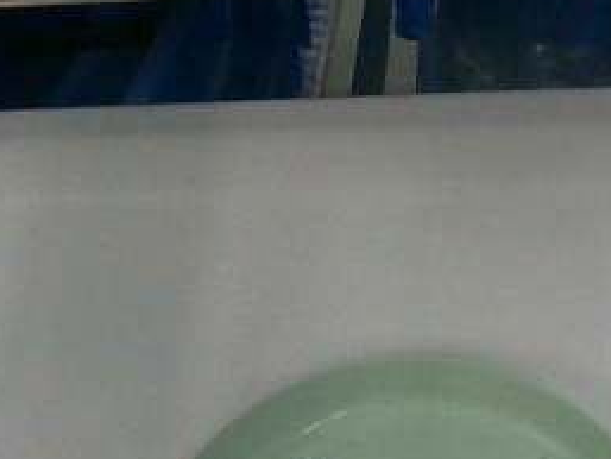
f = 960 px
[request] Camera distance of the surface at <227, 431>?
[reply] 34.0 cm
[request] I'd like to know how much farther the surface at <334, 191> is than the surface at <127, 436> from where the camera is.
[reply] 7.2 cm
[request] Which is farther out, the surface at <557, 141> or the surface at <505, 438>?
[reply] the surface at <557, 141>
[request] the surface at <471, 393> further than 70 cm from cam
[reply] no
